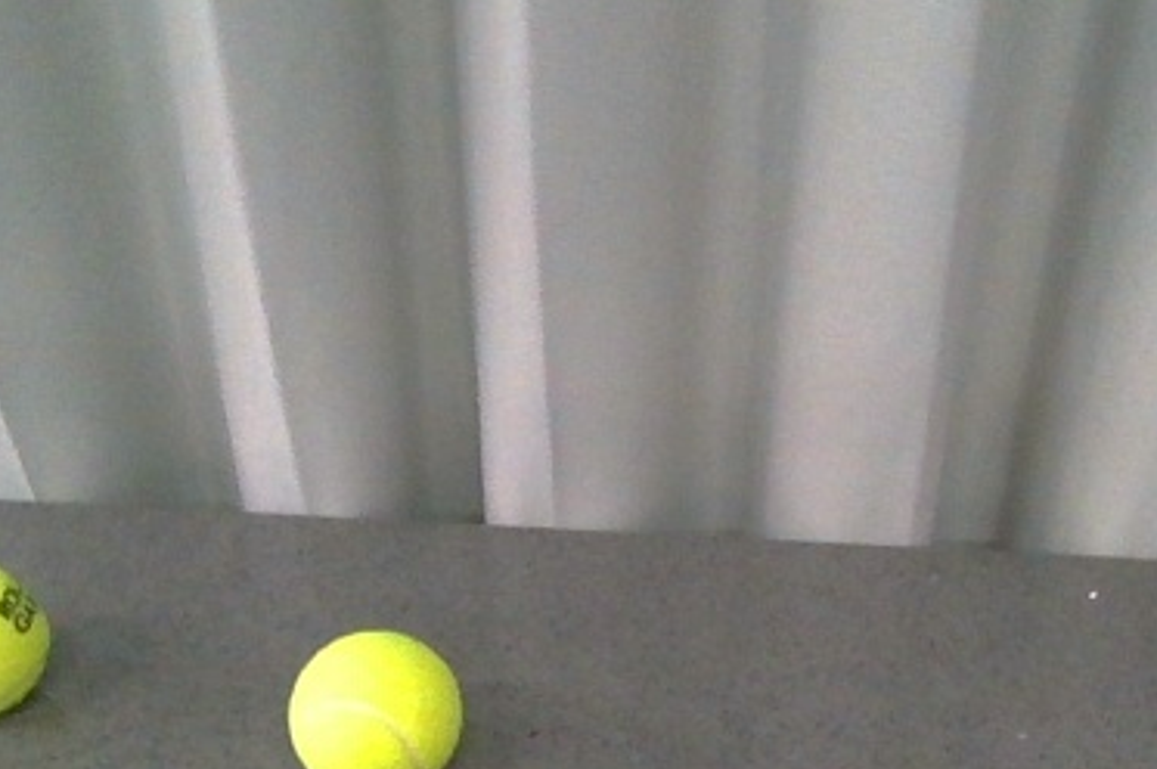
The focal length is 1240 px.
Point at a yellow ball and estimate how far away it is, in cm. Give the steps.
Position in the image: (373, 708)
Opposite edges: (290, 717), (460, 717)
Size in the image = 460 - 290 = 170 px
Real size ≈ 6.6 cm
Depth = focal length × real size / size in the image = 1240 × 6.6 / 170 = 48.1 cm
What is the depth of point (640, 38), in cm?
56.9
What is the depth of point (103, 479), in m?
0.712
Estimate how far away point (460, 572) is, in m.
0.654
